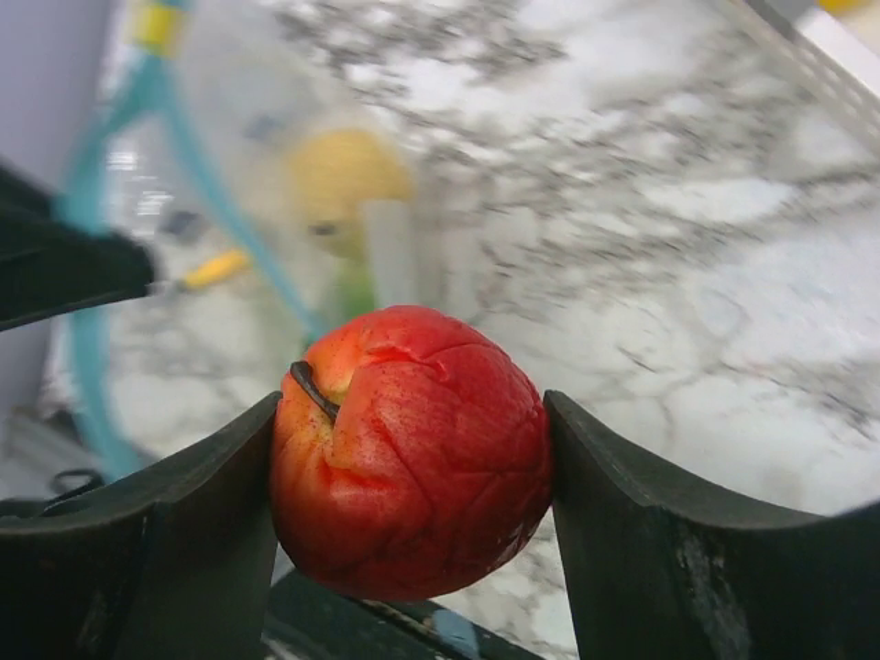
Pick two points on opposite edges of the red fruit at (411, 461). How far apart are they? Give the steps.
Real size ~ 5.9 cm
Edge pixels: (411, 307), (411, 598)
Size in pixels = 598 - 307 = 291 px
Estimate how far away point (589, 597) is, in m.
0.100
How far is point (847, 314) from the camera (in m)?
0.269
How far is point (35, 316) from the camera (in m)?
0.188
